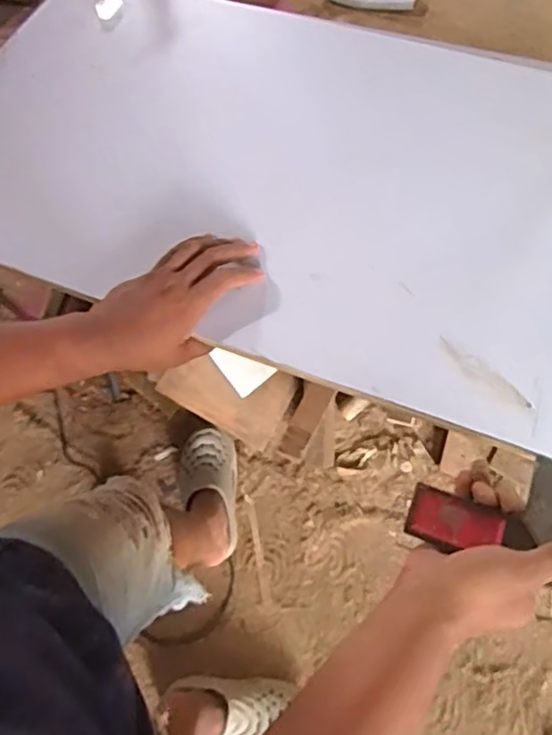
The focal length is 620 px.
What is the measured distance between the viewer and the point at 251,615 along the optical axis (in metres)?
1.420

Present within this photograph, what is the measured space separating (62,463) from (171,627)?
0.453 m

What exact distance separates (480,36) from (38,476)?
4.455 feet

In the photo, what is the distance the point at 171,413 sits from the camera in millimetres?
1543

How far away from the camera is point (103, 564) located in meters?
0.755

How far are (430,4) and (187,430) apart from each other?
3.515 feet

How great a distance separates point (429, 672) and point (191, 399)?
1111 millimetres

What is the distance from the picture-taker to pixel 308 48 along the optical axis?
765 mm

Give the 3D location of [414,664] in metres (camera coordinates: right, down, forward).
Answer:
(0.097, 0.195, 0.454)

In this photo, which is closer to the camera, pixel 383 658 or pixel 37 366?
pixel 383 658

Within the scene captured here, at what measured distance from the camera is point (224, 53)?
31.23 inches

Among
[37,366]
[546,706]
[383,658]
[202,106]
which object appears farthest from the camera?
[546,706]

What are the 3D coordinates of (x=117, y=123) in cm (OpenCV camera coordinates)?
(-21.4, -33.2, 81.3)

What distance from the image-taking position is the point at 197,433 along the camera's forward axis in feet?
4.887

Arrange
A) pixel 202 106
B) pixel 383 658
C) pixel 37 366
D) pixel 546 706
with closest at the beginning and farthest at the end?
pixel 383 658
pixel 37 366
pixel 202 106
pixel 546 706

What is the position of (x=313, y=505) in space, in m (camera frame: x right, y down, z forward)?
(0.091, 0.298, 1.471)

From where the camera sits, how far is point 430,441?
1.425 meters

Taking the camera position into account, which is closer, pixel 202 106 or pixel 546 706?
pixel 202 106

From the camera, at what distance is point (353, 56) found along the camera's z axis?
743 mm

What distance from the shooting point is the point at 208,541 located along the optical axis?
4.194 feet

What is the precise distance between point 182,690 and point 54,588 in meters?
0.811

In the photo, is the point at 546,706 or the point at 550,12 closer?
the point at 550,12

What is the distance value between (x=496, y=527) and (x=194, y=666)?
1.057 meters
